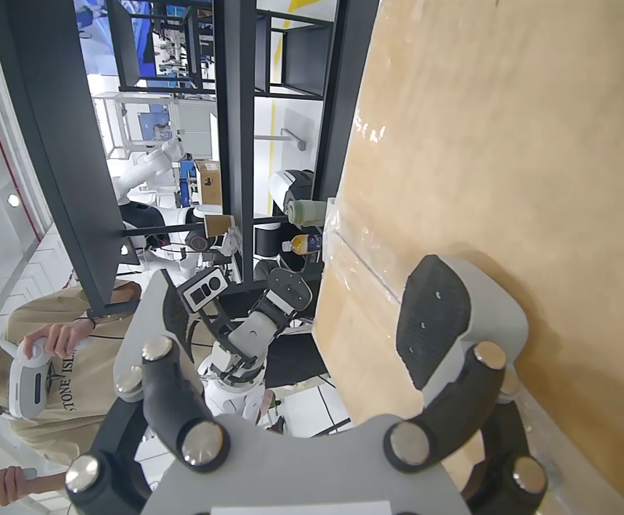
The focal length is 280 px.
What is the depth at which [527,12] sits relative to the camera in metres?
0.060

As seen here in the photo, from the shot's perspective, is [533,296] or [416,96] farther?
[416,96]

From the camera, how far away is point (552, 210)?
0.068 m

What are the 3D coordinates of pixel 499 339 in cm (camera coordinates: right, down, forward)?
(5.1, 2.3, 7.5)

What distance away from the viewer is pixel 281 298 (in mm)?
343

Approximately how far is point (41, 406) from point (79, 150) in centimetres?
58.1

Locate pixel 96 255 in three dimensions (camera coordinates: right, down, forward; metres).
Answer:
(-0.447, -0.002, 0.585)

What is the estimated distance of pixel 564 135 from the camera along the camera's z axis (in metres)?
0.061

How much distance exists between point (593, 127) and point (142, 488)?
136 mm

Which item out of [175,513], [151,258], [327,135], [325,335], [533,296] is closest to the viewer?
[175,513]

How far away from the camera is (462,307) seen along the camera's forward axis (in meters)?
0.077

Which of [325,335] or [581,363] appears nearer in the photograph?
[581,363]

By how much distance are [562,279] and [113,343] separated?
879 millimetres

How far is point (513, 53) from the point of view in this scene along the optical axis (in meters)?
0.067

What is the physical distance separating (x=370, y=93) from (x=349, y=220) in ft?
0.213

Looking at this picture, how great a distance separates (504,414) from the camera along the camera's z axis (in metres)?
0.076

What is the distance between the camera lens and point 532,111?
6.6 cm

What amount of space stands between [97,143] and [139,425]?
786 millimetres

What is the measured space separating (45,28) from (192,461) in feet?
2.265

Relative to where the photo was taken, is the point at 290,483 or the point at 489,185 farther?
the point at 489,185

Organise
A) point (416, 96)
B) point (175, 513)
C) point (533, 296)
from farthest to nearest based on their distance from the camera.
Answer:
point (416, 96)
point (533, 296)
point (175, 513)

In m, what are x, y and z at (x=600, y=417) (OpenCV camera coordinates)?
(0.075, 0.042, 0.067)

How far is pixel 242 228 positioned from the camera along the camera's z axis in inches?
23.99
